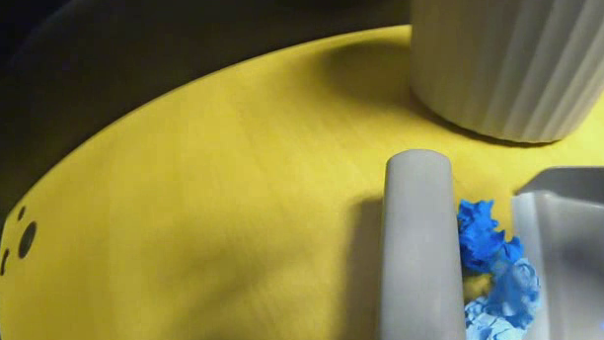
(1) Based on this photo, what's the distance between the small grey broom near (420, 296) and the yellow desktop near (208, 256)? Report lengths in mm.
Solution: I get 142 mm.
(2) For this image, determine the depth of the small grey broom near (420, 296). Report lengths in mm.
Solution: Roughly 99 mm.
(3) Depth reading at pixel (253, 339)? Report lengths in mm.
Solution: Around 151 mm.
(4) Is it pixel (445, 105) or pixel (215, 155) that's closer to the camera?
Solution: Pretty sure it's pixel (445, 105).
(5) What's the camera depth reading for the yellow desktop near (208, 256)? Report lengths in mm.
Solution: About 195 mm.
